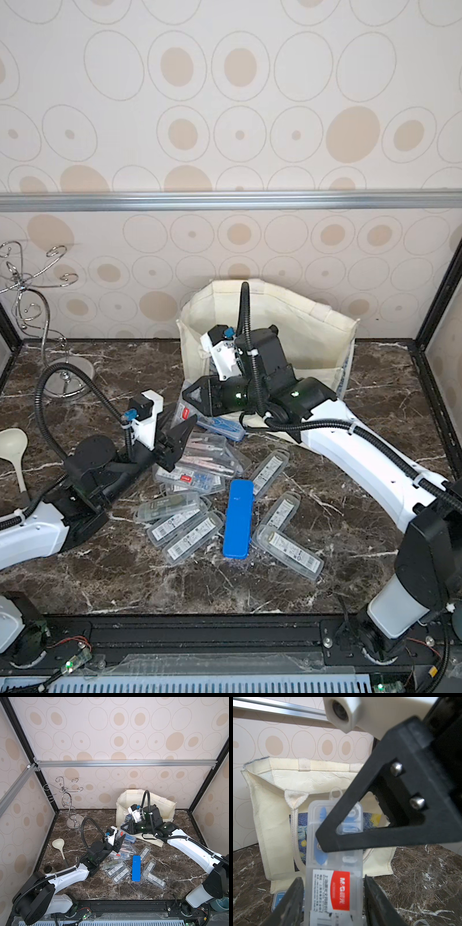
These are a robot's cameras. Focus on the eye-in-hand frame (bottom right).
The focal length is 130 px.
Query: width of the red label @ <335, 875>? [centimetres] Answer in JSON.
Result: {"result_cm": 1.3}
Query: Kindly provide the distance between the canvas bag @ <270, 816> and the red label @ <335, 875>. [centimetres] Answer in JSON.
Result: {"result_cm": 20.0}
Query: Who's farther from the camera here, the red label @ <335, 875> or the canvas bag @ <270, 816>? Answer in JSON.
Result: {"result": "canvas bag"}
